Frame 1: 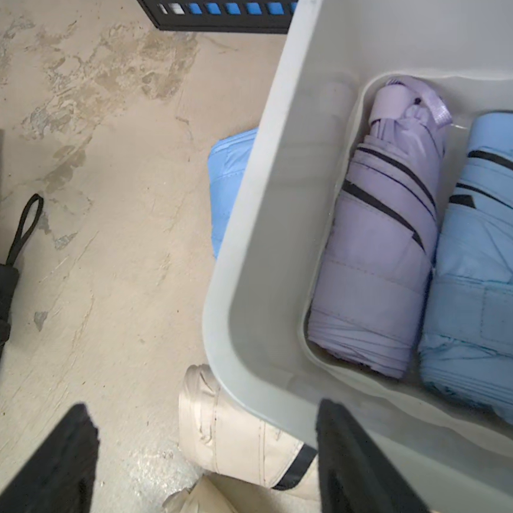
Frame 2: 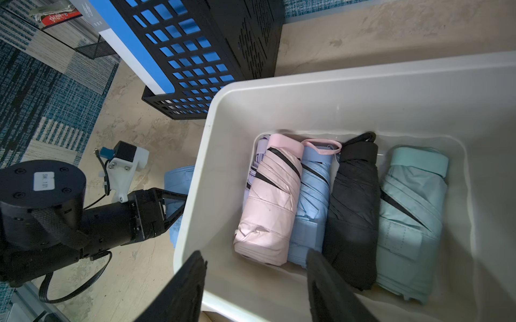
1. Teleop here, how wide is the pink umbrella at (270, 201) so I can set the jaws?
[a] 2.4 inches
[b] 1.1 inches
a
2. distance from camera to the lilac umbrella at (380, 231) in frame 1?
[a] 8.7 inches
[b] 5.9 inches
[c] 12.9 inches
a
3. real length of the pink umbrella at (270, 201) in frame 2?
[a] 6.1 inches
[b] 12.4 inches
a
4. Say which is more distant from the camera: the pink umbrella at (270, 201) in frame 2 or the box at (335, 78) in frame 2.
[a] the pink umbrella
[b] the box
a
